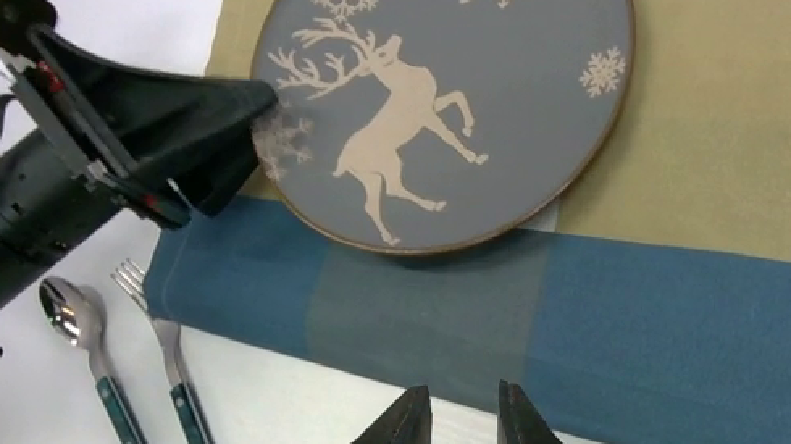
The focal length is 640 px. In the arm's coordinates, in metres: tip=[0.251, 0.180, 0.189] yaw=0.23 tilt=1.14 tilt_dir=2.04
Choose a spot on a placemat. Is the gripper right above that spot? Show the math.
Placemat: at (757, 296)
Where the gripper would land: (635, 422)
Offset right in the image ≈ 0.056 m
Offset up in the image ≈ 0.051 m
Image right, in the arm's axes = (cos(yaw), sin(yaw)) = (cos(0.23), sin(0.23)) = (0.974, 0.228)
Image up, in the arm's axes = (-sin(yaw), cos(yaw)) = (-0.228, 0.974)
Move = offset right · image right + offset up · image up = 0.056 · (0.974, 0.228) + 0.051 · (-0.228, 0.974) = (0.043, 0.062) m
Target = tip + move = (0.251, 0.180) + (0.043, 0.062) = (0.294, 0.242) m
Distance to move = √(0.043² + 0.062²) = 0.075 m
Lined up (within 0.02 m)? 0.075 ≥ 0.02, so no
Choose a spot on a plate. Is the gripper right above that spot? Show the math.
Plate: at (447, 62)
Where the gripper would land: (635, 422)
Offset right in the image ≈ -0.088 m
Offset up in the image ≈ 0.198 m
Image right, in the arm's axes = (cos(yaw), sin(yaw)) = (cos(0.23), sin(0.23)) = (0.974, 0.228)
Image up, in the arm's axes = (-sin(yaw), cos(yaw)) = (-0.228, 0.974)
Move = offset right · image right + offset up · image up = -0.088 · (0.974, 0.228) + 0.198 · (-0.228, 0.974) = (-0.131, 0.173) m
Target = tip + move = (0.251, 0.180) + (-0.131, 0.173) = (0.120, 0.353) m
Distance to move = √((-0.131)² + 0.173²) = 0.217 m
Lined up (within 0.02 m)? 0.217 ≥ 0.02, so no
